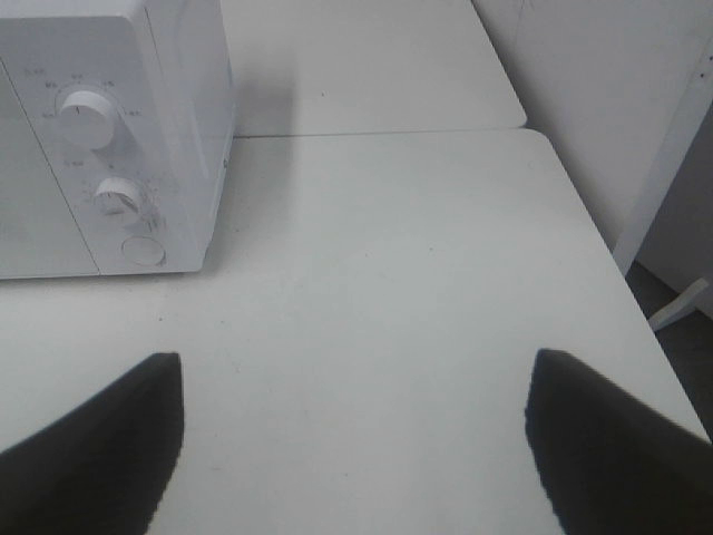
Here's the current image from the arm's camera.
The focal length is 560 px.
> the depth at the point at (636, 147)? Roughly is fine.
22 in
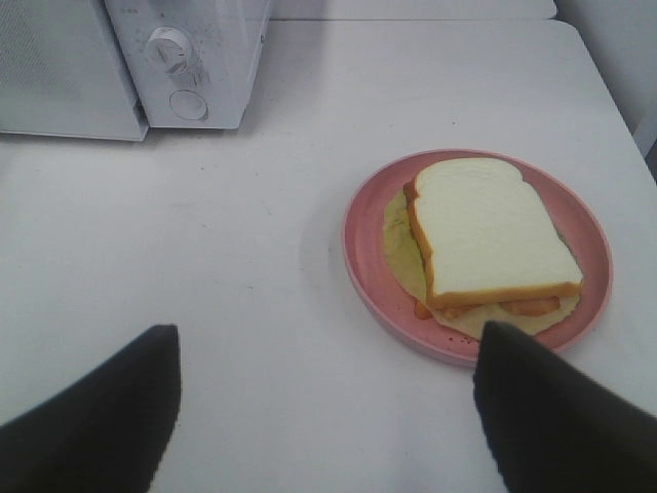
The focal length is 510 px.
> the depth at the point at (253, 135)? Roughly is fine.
21 in
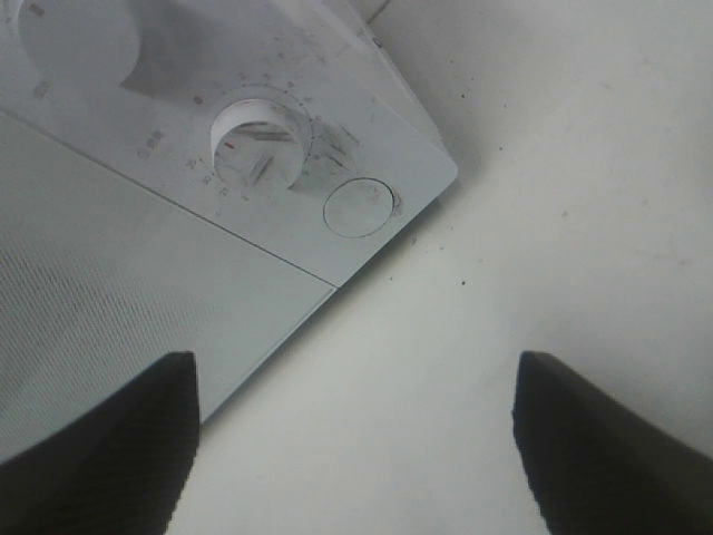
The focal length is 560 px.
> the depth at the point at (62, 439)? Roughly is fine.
3 in
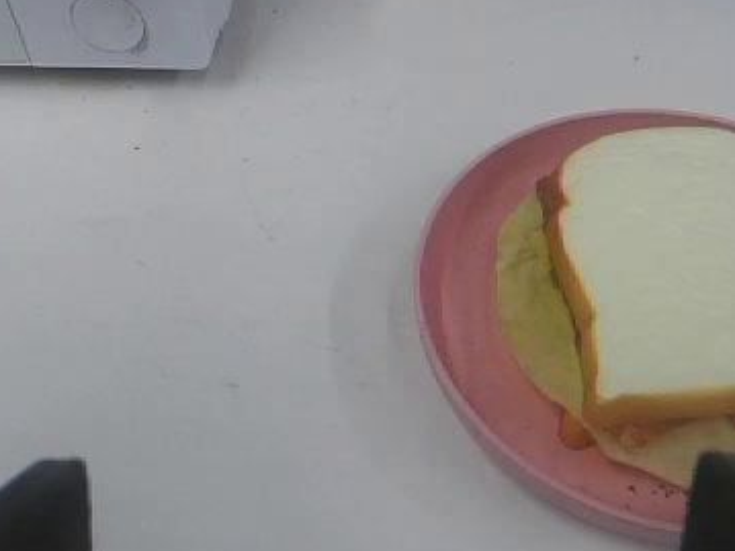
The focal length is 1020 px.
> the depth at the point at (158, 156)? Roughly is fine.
20 in
